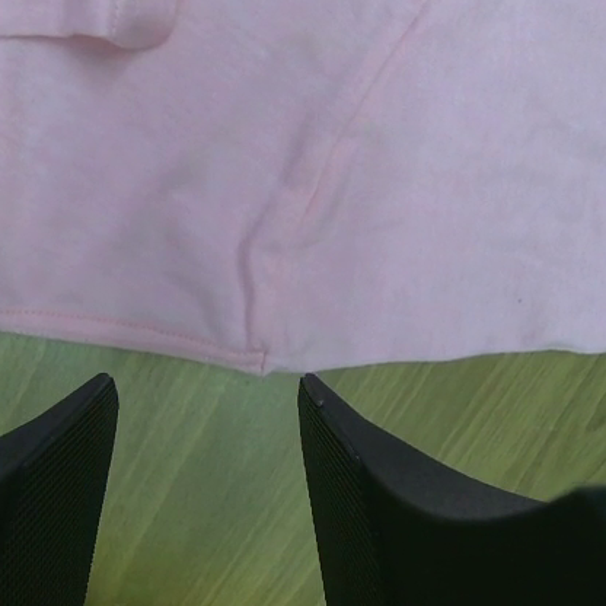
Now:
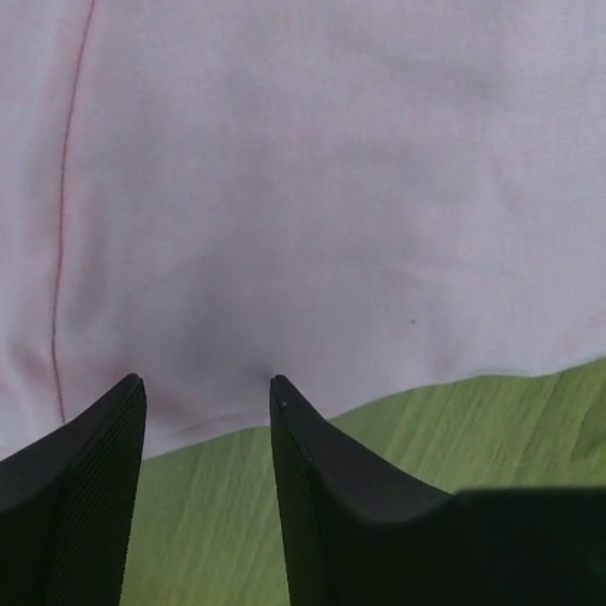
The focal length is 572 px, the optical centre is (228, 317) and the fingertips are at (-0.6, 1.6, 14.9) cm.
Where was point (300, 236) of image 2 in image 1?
[469, 221]
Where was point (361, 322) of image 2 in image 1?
[489, 293]
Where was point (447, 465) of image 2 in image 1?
[508, 420]
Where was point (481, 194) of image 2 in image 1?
[582, 220]
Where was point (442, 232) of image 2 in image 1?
[554, 240]
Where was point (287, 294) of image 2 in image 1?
[449, 261]
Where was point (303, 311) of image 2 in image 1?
[455, 276]
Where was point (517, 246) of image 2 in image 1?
[594, 260]
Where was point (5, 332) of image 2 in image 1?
[253, 241]
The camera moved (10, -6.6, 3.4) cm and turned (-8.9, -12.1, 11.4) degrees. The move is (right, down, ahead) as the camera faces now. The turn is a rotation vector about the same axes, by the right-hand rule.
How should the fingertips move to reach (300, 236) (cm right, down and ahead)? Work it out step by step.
Match in image 1: (469, 221)
Lens distortion: small
With the camera's turn undone = (469, 221) rotated by (8.9, 12.1, -11.4) degrees = (605, 40)
Shift in x = 605 - 300 = 305 px
Pixels from centre = 605 - 228 = 377 px
Depth = (focal length * move right - pixels from centre * move ahead) / shift = (572 * 10 - 377 * 3.4) / 305 = (5720 - 1281.8) / 305 = 4438.2 / 305 = 14.6 cm
Right of the camera = (x - centre x) * depth / focal length = (300 - 228) * 14.6 / 572 = 1.8 cm
Down from the camera = (y - centre y) * depth / focal length = (236 - 317) * 14.6 / 572 = -2.1 cm
From the fingertips = (right, down, depth) - fingertips = (1.8, -2.1, 14.6) - (-0.6, 1.6, 14.9) = (2.4, -3.7, -0.3) cm
Between the fingers? no
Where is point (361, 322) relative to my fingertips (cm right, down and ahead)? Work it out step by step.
Match in image 1: (489, 293)
Lens distortion: small
With the camera's turn undone = (489, 293) rotated by (8.9, 12.1, -11.4) degrees = (641, 120)
Shift in x = 641 - 361 = 280 px
Pixels from centre = 641 - 228 = 413 px
Depth = (focal length * move right - pixels from centre * move ahead) / shift = (572 * 10 - 413 * 3.4) / 280 = (5720 - 1404.2) / 280 = 4315.8 / 280 = 15.4 cm
Right of the camera = (x - centre x) * depth / focal length = (361 - 228) * 15.4 / 572 = 3.6 cm
Down from the camera = (y - centre y) * depth / focal length = (322 - 317) * 15.4 / 572 = 0.1 cm
From the fingertips = (right, down, depth) - fingertips = (3.6, 0.1, 15.4) - (-0.6, 1.6, 14.9) = (4.2, -1.5, 0.5) cm
Between the fingers? maybe
